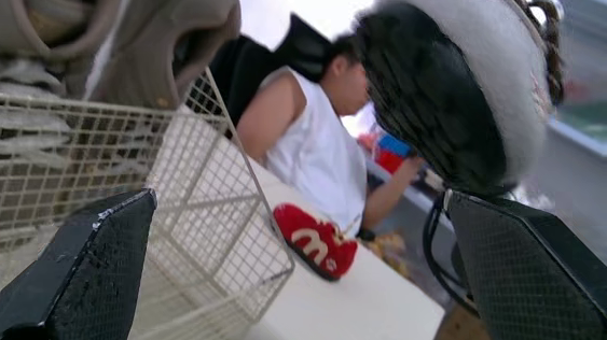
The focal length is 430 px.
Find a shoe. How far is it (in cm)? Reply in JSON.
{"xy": [318, 241], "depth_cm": 63.8}
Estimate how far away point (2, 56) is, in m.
0.225
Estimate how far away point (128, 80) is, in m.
0.310
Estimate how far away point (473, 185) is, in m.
0.107
